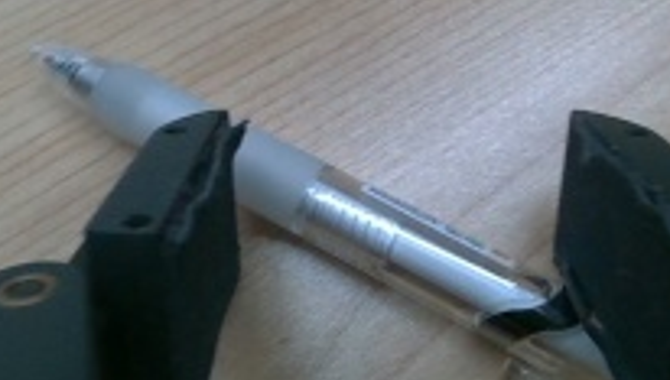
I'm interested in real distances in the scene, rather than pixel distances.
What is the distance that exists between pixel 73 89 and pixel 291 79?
37 mm

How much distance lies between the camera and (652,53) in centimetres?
11.9

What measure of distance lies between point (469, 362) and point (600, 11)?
6.6cm

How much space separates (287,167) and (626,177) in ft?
0.157

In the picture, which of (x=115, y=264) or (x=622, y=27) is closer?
(x=115, y=264)

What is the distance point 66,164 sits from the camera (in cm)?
11.8

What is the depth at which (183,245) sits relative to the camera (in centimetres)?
7.2

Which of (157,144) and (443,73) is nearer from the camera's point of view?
(157,144)

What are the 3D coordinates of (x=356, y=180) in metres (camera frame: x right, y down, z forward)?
(0.003, -0.001, 0.105)

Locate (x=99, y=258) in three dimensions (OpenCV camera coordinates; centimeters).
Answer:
(-2.3, 0.7, 7.0)

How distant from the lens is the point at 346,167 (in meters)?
0.115

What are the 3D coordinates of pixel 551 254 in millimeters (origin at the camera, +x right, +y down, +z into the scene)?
(33, 10, 108)

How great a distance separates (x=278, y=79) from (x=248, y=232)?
0.028 meters

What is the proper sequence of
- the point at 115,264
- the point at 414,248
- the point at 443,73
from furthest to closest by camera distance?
the point at 443,73, the point at 414,248, the point at 115,264

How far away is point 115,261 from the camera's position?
7.0cm

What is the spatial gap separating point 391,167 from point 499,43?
3.0 centimetres

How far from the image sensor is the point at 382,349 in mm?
104

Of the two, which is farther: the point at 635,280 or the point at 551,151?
the point at 551,151

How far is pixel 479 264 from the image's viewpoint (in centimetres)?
9.7

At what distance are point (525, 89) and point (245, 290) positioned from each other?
57 mm

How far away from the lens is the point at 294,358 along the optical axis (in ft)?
0.343

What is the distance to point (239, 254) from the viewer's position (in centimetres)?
10.6

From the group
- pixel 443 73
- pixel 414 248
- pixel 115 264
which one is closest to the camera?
pixel 115 264
